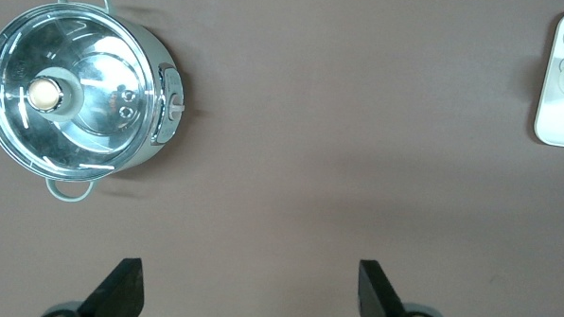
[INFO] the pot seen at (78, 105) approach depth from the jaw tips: 12.3 in
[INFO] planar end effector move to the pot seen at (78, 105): left by 9.5 in, up by 3.2 in
